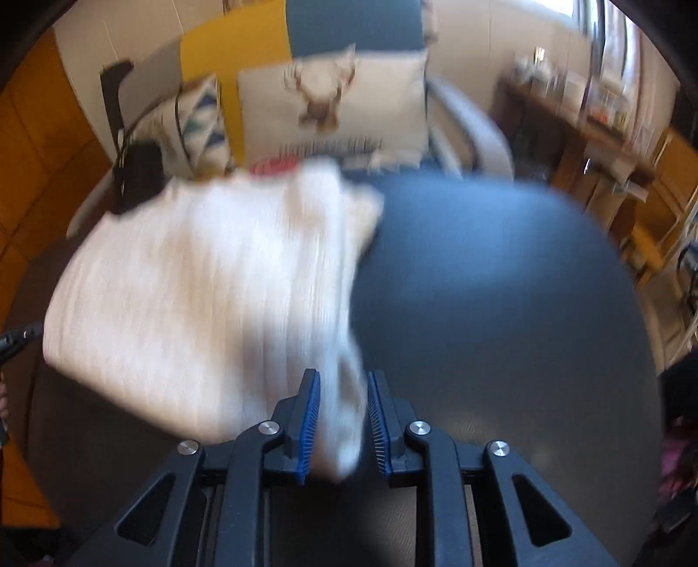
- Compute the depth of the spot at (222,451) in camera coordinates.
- 7.0 centimeters.
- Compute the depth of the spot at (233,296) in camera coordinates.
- 17.7 centimeters.
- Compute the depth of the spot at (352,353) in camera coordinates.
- 16.5 centimeters.
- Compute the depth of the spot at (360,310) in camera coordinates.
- 19.6 centimeters.
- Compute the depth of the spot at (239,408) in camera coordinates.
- 14.9 centimeters.
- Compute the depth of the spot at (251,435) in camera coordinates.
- 7.3 centimeters.
